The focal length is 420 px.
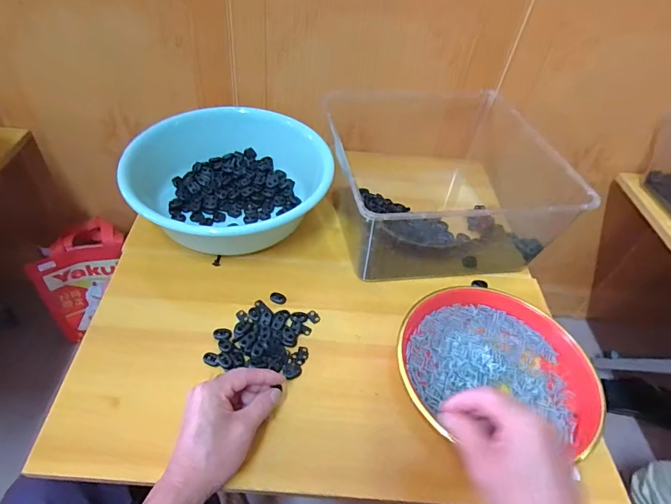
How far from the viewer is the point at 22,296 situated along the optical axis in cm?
96.8

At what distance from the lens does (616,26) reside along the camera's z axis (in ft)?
2.203

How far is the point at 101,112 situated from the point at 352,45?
1.978ft

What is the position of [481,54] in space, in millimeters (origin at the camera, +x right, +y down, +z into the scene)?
(227, -311, 685)

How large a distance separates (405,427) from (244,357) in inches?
7.85

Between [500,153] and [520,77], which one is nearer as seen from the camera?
[520,77]

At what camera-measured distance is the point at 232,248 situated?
590mm

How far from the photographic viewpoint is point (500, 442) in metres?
0.339

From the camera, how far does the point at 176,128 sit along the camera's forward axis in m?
0.616

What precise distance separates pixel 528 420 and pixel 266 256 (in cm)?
40.2

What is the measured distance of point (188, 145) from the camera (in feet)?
2.148

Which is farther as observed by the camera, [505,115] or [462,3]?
[505,115]

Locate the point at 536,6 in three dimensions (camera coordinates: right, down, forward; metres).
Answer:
(0.288, -0.356, 0.640)

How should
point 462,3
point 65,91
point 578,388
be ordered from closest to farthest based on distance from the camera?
point 578,388, point 462,3, point 65,91

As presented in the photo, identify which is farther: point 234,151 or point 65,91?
point 65,91

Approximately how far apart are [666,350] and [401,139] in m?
0.854

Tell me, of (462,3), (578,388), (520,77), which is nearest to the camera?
(578,388)

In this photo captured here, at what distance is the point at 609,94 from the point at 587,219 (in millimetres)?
291

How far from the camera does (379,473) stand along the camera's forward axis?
45.1cm

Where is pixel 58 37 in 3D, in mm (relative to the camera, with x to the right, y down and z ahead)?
(-515, -399, 732)

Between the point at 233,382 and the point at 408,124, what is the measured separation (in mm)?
552

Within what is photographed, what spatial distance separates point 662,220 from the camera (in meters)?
0.738

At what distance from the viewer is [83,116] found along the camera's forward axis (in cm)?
86.5
